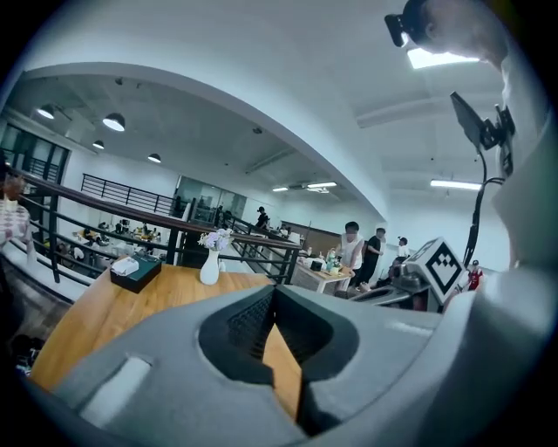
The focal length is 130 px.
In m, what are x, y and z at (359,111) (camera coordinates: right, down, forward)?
(1.564, -2.062, 1.779)

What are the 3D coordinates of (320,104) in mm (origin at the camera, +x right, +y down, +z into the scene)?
(623, -1642, 1429)

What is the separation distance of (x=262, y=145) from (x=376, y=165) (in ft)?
10.651

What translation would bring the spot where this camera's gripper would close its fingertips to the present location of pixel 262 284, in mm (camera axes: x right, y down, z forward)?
(-98, 379, 747)

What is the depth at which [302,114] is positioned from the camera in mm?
1292

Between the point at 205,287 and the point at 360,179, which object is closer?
the point at 205,287

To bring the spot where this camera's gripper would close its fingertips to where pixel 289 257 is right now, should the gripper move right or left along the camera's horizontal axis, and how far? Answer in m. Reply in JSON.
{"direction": "right", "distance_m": 0.174}

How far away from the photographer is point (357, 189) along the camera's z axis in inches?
82.98

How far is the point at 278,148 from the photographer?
12.554 feet

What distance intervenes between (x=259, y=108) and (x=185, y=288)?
1506 mm

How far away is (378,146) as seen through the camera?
233.5cm

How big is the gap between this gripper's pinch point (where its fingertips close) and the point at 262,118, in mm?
1481

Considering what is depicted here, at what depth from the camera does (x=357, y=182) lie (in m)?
2.069

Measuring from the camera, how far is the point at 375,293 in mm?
177

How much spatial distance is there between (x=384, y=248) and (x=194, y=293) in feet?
15.925

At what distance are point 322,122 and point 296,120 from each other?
491 millimetres

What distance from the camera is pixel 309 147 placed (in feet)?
4.623

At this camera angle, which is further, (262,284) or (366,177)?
(366,177)

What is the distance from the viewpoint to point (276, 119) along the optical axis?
3.684 feet

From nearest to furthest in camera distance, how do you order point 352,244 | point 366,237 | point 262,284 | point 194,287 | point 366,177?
point 194,287, point 262,284, point 352,244, point 366,177, point 366,237

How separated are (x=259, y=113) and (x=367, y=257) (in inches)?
160.01

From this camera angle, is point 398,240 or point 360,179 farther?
point 398,240

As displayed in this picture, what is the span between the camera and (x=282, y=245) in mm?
1420

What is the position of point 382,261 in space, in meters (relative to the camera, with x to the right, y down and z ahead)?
(3.414, 1.280, 3.458)

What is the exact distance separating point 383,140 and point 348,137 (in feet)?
4.010

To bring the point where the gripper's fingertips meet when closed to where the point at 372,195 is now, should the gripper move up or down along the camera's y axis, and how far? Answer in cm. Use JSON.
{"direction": "up", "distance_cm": 62.2}

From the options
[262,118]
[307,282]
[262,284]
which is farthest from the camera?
[307,282]
